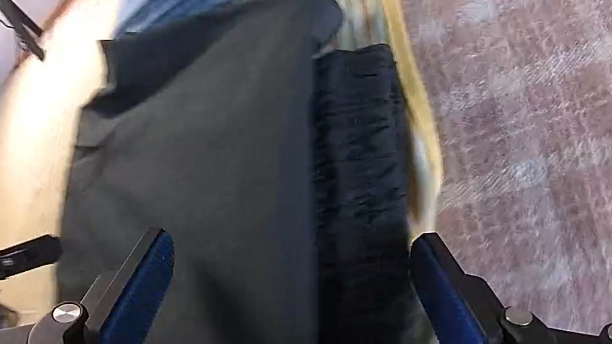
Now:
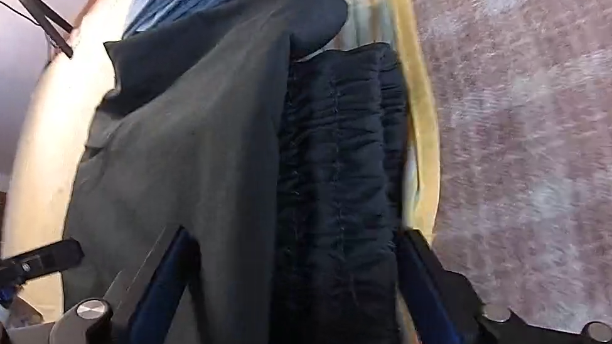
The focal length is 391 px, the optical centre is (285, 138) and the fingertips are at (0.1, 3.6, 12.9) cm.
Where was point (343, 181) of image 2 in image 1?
[362, 161]
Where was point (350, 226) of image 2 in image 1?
[371, 198]
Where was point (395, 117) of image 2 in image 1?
[398, 107]
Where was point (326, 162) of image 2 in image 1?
[344, 145]
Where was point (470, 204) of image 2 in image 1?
[461, 180]
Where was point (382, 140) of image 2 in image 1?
[393, 126]
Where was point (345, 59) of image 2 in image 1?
[353, 57]
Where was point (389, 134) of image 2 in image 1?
[397, 120]
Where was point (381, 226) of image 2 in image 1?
[398, 198]
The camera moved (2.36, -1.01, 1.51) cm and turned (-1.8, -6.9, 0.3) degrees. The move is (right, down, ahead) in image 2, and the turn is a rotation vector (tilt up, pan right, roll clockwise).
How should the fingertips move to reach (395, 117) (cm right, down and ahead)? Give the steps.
In image 1: (398, 107)
Lens distortion: small
With the camera's turn undone = (398, 107) rotated by (1.8, 6.9, -0.3) degrees = (451, 92)
Parallax in x = 451 - 395 = 56 px
Pixels from centre = 451 - 285 = 166 px
Depth = (focal length * move right - pixels from centre * move ahead) / parallax = (391 * 2.36 - 166 * 1.51) / 56 = (922.76 - 250.66) / 56 = 672.1 / 56 = 12.0 cm
Right of the camera = (x - centre x) * depth / focal length = (395 - 285) * 12.0 / 391 = 3.4 cm
Down from the camera = (y - centre y) * depth / focal length = (117 - 138) * 12.0 / 391 = -0.6 cm
Offset = (right, down, depth) - fingertips = (3.4, -0.6, 12.0) - (0.1, 3.6, 12.9) = (3.3, -4.2, -0.9) cm
Between the fingers? no
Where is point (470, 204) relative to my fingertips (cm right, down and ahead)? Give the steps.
In image 1: (461, 180)
Lens distortion: noticeable, but triangulation still works here
With the camera's turn undone = (461, 180) rotated by (1.8, 6.9, -0.3) degrees = (521, 169)
Parallax in x = 521 - 470 = 51 px
Pixels from centre = 521 - 285 = 236 px
Depth = (focal length * move right - pixels from centre * move ahead) / parallax = (391 * 2.36 - 236 * 1.51) / 51 = (922.76 - 356.36) / 51 = 566.4 / 51 = 11.1 cm
Right of the camera ~ 5.8 cm
Down from the camera ~ 2.1 cm
Offset = (right, down, depth) - fingertips = (5.8, 2.1, 11.1) - (0.1, 3.6, 12.9) = (5.7, -1.5, -1.8) cm
Between the fingers? no
